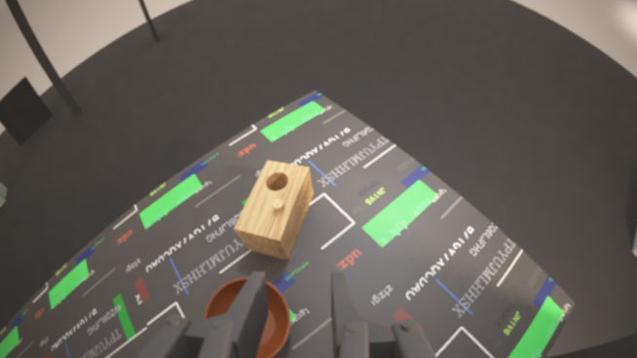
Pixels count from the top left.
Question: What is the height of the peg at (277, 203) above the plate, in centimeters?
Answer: 1.0

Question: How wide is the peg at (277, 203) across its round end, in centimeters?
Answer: 1.3

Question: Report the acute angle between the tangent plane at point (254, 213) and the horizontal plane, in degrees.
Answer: 0

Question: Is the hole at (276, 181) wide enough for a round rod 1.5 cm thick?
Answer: yes

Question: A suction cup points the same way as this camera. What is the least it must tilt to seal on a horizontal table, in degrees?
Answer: 38

